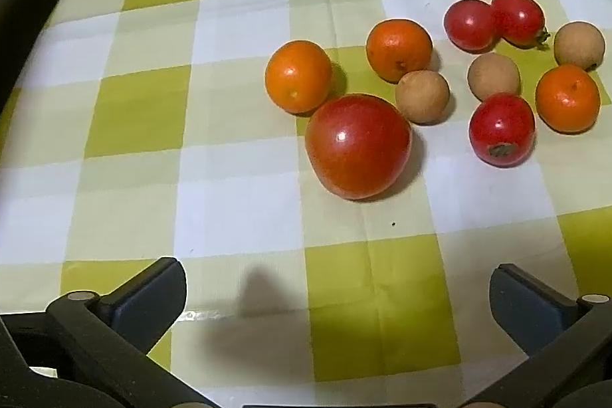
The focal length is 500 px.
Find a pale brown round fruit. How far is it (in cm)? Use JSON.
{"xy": [492, 75], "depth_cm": 22.8}
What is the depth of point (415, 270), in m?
0.195
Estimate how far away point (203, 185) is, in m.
0.221
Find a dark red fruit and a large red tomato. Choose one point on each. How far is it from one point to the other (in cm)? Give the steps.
Dark red fruit: pixel (502, 123), depth: about 20.5 cm
Large red tomato: pixel (359, 141), depth: about 18.6 cm
Gap across the image: about 6.3 cm
Depth gap = 20.5 - 18.6 = 1.9 cm
Straight-line distance = sqrt(gap across the image^2 + depth gap^2) = sqrt(6.3^2 + 1.9^2) = 6.6 cm
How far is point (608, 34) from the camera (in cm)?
26.2
